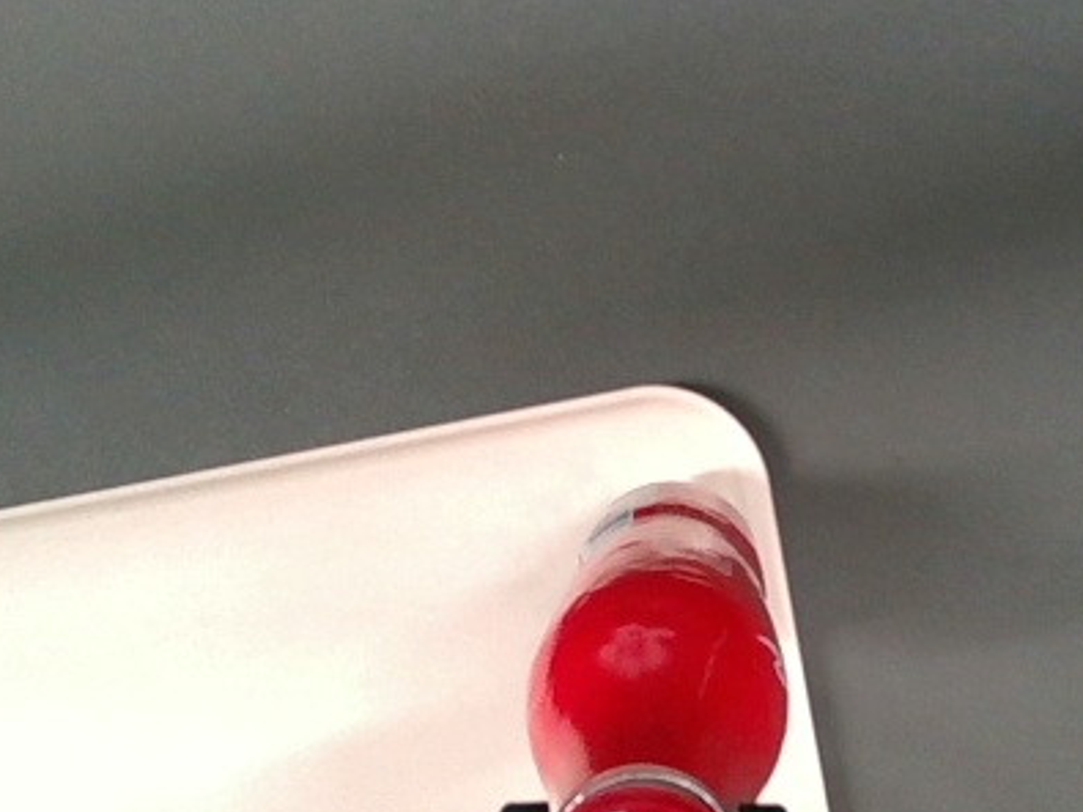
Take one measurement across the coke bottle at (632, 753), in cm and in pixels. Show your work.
Real size ~ 4.0 cm
Opposite edges: (533, 753), (777, 753)
Size in pixels = 777 - 533 = 244 px
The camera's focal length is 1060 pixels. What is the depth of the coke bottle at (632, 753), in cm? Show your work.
Depth = focal length * real size / size in pixels = 1060 * 4.0 / 244 = 17.4 cm
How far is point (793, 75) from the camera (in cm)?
30.8
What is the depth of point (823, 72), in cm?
30.8
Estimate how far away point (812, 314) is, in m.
0.319
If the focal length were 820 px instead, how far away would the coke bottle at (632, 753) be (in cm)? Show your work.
Depth = focal length * real size / size in pixels = 820 * 4.0 / 244 = 13.4 cm
